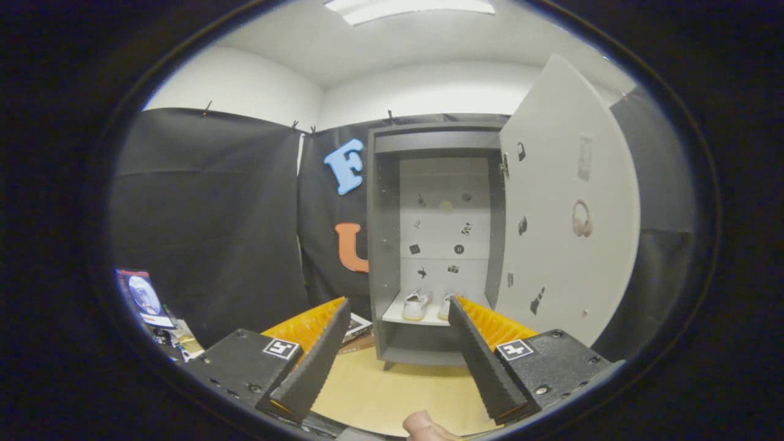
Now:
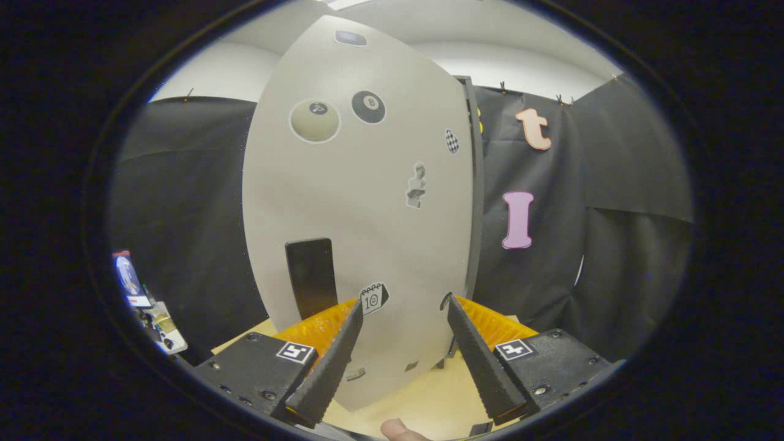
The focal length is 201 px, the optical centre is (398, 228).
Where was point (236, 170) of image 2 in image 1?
[266, 195]
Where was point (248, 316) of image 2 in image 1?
hidden
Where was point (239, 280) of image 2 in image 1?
[268, 304]
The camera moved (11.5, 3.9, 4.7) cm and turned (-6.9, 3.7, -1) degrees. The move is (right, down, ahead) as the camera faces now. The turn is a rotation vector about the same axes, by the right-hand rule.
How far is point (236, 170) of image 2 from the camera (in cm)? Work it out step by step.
In image 1: (266, 195)
Lens distortion: too large to triangulate
Depth by eye ≈ 82.5 cm
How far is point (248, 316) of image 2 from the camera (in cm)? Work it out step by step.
In image 1: hidden, so can't triangulate
Depth by eye ≈ 88.2 cm
